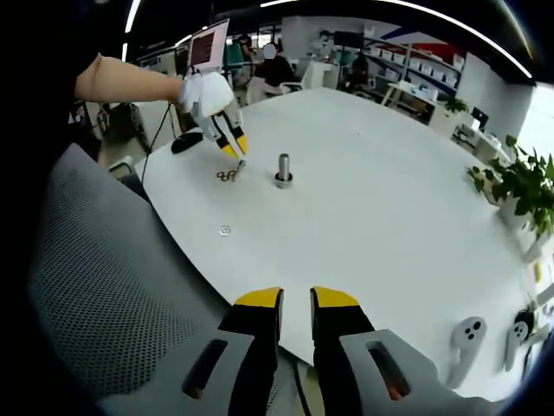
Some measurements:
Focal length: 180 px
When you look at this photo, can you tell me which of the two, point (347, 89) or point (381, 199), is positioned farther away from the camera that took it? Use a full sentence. Between point (381, 199) and point (347, 89), the one that lies farther from the camera is point (347, 89).
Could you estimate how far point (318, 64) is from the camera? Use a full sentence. Point (318, 64) is at a depth of 111.5 inches.
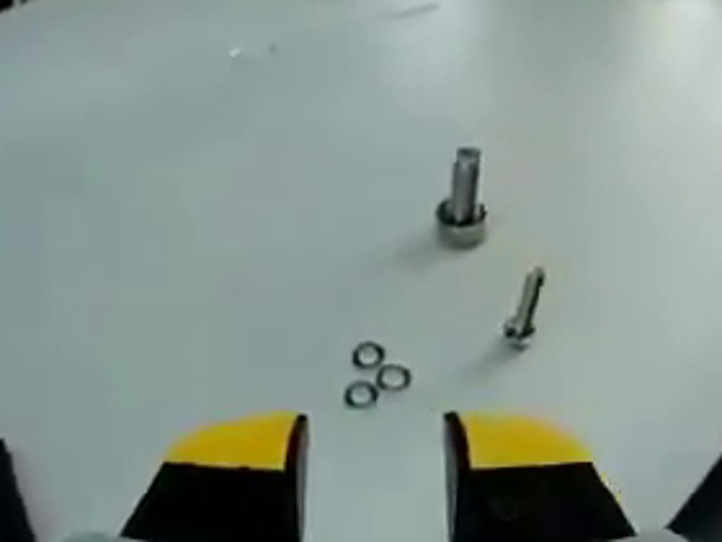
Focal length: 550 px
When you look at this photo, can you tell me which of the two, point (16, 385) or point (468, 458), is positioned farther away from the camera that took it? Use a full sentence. Between point (468, 458) and point (16, 385), the one that lies farther from the camera is point (16, 385).
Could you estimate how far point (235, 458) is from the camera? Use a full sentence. Point (235, 458) is at a depth of 3.7 inches.
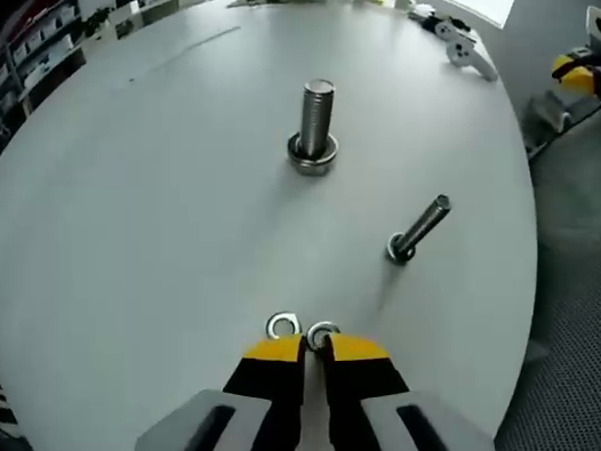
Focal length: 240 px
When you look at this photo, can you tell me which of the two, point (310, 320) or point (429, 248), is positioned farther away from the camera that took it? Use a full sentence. Between point (429, 248) and point (310, 320), the one that lies farther from the camera is point (429, 248).
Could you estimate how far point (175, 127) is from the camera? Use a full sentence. Point (175, 127) is at a depth of 8.0 inches.
